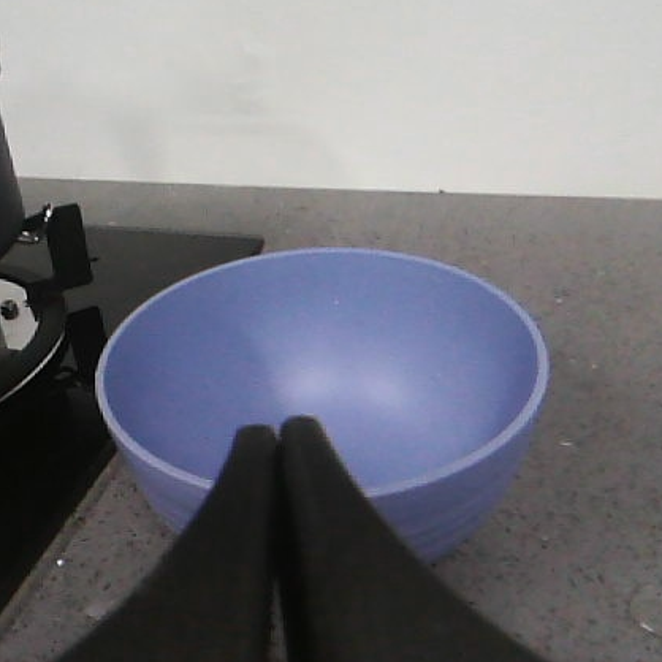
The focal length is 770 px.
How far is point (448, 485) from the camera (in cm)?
20.5
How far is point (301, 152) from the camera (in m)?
0.590
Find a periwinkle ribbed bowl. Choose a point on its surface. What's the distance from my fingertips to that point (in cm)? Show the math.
Where the fingertips would meet: at (286, 479), depth ≈ 11.7 cm
Periwinkle ribbed bowl: at (414, 360), depth ≈ 31.9 cm
Forward = object depth - fingertip depth = 31.9 - 11.7 = 20.2 cm
Right of the fingertips ≈ 5.4 cm
Down from the fingertips ≈ 0.6 cm
Total distance = sqrt(forward^2 + right^2 + down^2) = sqrt(20.2^2 + 5.4^2 + 0.6^2) = 20.9 cm
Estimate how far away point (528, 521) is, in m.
0.281
